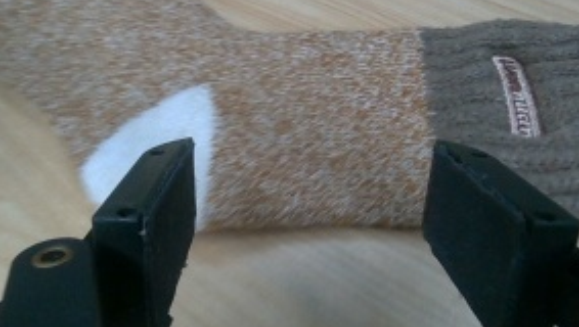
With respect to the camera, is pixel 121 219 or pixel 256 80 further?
pixel 256 80

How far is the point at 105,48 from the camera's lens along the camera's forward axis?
0.628 feet

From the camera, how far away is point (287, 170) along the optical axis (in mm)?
158

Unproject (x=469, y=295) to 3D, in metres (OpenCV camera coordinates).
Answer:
(0.034, 0.025, 0.087)

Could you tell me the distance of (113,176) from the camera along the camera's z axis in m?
0.16

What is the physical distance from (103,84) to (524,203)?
161mm

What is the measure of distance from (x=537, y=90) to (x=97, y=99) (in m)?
0.17

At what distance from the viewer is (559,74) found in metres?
0.17

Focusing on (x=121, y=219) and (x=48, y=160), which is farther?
(x=48, y=160)

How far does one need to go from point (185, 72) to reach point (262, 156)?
0.173ft

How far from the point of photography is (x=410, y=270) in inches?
5.90

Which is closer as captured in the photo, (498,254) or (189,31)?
(498,254)

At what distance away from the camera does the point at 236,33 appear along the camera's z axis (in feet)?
0.64

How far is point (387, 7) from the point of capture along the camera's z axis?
21.9 centimetres

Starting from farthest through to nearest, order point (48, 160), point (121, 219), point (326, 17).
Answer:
point (326, 17) > point (48, 160) > point (121, 219)

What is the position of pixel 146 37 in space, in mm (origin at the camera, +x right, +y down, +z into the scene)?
(-63, -56, 192)

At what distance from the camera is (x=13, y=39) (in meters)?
0.20

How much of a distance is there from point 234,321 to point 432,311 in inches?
2.47

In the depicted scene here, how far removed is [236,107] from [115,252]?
11.2 centimetres

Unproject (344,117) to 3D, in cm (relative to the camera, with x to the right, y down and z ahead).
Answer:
(2.1, -1.7, 16.9)

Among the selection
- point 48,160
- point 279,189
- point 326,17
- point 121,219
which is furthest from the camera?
point 326,17

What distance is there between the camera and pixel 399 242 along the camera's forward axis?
155 mm

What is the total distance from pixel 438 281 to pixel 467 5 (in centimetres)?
14.0
